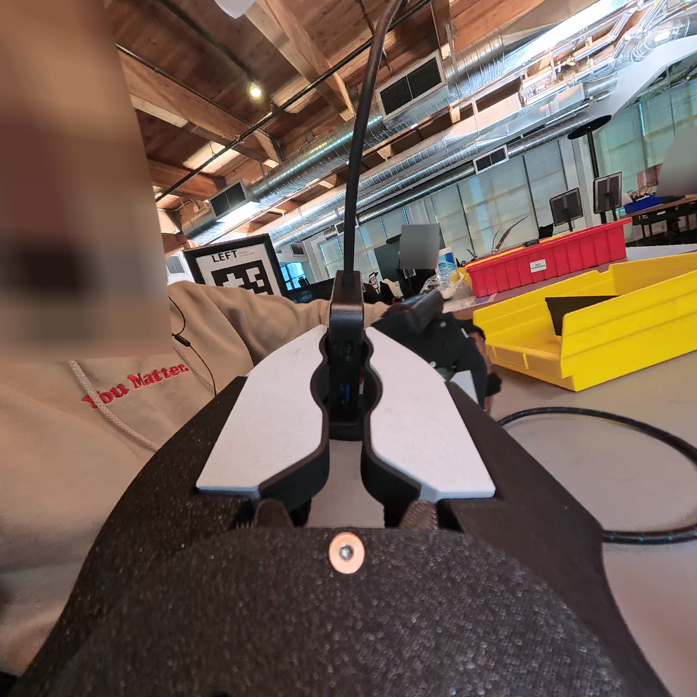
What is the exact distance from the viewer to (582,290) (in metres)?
0.544

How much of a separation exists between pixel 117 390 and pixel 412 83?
3.939 metres

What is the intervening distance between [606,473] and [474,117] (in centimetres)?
629.4

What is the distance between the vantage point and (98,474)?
0.878ft

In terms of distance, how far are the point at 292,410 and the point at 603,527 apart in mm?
244

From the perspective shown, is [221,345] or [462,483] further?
[221,345]

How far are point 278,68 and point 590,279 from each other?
3.986 m

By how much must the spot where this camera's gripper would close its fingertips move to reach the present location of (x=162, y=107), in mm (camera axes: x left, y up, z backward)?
(1703, 2198, -2535)

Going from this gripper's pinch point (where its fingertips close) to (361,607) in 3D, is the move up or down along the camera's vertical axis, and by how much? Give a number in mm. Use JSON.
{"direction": "down", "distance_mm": 47}

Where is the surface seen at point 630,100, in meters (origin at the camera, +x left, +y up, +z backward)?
(-4.206, 3.702, -4.369)

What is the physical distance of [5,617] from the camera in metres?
0.238

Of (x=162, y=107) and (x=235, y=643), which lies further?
(x=162, y=107)

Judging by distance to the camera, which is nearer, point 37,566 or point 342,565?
point 342,565

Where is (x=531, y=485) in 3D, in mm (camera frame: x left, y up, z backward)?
(-41, -30, -65)

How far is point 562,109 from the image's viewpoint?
187.21 inches

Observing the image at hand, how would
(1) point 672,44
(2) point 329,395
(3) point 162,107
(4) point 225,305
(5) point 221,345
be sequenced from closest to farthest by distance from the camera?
(2) point 329,395 → (5) point 221,345 → (4) point 225,305 → (3) point 162,107 → (1) point 672,44

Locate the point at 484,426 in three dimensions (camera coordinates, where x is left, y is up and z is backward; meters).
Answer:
(-0.037, -0.021, -0.079)

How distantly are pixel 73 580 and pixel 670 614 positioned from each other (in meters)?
0.419

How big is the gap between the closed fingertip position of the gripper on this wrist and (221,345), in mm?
356

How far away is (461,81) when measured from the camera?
300.8 cm

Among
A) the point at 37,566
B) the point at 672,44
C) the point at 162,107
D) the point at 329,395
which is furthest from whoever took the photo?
the point at 672,44

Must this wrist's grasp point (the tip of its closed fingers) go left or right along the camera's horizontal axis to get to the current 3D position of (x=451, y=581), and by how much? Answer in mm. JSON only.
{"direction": "right", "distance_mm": 17}

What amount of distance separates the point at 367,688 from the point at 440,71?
4073mm

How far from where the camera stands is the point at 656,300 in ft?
1.115

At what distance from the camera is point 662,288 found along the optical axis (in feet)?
1.105

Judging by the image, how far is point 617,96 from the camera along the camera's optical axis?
4.510 metres

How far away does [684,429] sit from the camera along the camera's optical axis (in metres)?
0.255
